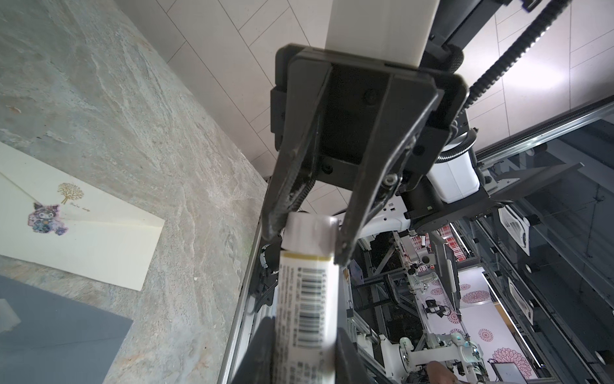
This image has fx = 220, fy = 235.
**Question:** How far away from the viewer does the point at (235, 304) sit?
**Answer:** Close to 41.4 cm.

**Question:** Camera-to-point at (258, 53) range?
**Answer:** Looks like 57.9 cm.

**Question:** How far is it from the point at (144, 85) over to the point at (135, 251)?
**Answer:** Just about 32.7 cm.

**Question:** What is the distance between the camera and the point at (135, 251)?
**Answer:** 29.8 cm or so.

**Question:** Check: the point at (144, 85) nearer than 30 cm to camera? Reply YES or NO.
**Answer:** NO

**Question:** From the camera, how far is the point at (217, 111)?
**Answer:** The point at (217, 111) sits about 65.7 cm away.

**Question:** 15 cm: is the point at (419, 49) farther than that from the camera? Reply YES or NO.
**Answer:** NO

